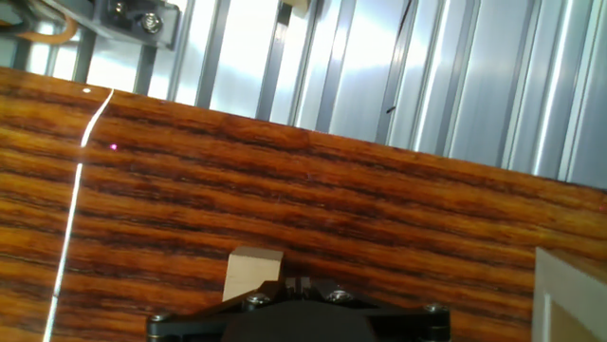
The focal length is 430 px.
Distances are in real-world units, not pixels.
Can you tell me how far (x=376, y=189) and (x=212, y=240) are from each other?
0.112 meters

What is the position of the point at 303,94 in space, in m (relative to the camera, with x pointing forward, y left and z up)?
(0.282, 0.002, 0.048)

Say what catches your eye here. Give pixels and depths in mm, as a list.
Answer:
- tiny light-tan wooden cube (252, 275): 229 mm

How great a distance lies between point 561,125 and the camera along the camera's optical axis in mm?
284

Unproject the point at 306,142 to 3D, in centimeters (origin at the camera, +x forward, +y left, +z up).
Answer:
(28.0, 0.0, 1.6)

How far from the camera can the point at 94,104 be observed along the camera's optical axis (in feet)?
0.907

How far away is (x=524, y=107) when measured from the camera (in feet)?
0.932

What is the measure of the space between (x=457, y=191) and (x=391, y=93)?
0.254 feet

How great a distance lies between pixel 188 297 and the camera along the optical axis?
0.279 m

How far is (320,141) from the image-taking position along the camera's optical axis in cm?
28.0

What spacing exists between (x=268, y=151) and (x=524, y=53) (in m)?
0.180

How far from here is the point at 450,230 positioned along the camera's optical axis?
282 mm

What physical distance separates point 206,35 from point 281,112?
70 millimetres

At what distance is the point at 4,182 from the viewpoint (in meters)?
0.275

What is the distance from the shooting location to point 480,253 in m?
0.282
